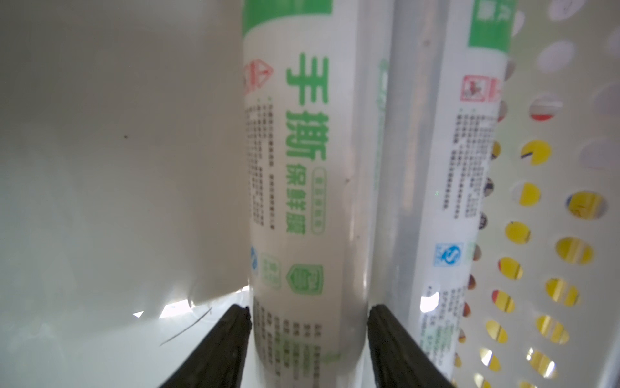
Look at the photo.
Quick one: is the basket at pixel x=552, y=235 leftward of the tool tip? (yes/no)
No.
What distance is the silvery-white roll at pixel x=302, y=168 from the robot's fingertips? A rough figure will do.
0.07 m.
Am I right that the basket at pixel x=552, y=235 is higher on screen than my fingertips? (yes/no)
Yes.
